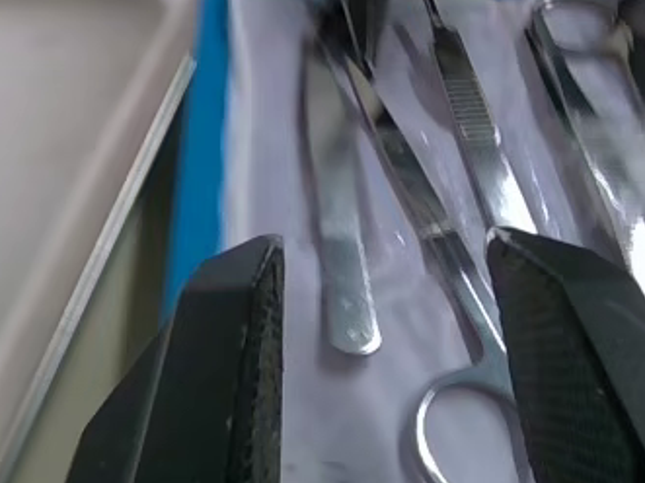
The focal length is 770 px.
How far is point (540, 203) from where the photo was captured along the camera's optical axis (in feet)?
0.57

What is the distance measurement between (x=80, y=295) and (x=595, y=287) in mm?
113

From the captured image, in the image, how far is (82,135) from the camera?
0.21 metres

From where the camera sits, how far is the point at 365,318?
0.15m

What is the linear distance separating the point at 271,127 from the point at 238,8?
35mm

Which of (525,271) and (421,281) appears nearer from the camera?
(525,271)

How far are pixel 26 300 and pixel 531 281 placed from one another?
126mm

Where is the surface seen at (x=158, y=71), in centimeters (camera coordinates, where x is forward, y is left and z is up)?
(21.1, 4.5, 4.7)

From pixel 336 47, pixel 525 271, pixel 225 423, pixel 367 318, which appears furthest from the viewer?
pixel 336 47

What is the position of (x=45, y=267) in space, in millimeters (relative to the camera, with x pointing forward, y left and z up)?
(179, 64, -6)

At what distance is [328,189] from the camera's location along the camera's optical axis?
0.17 metres

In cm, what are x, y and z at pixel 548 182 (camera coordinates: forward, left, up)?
(17.7, -5.2, 1.4)

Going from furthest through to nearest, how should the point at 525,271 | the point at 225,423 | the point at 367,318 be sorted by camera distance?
the point at 367,318 > the point at 525,271 > the point at 225,423

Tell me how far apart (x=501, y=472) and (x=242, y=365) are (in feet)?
0.27

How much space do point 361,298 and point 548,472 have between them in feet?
0.25

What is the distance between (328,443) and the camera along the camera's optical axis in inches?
5.58

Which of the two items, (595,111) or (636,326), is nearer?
(636,326)

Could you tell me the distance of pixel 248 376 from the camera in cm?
7.0

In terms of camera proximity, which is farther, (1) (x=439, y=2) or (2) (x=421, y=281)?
(1) (x=439, y=2)

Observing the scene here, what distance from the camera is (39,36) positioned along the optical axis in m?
0.24

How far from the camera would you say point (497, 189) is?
0.17m

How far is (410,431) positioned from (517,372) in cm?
4.9

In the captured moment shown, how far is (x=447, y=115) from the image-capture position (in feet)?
0.61
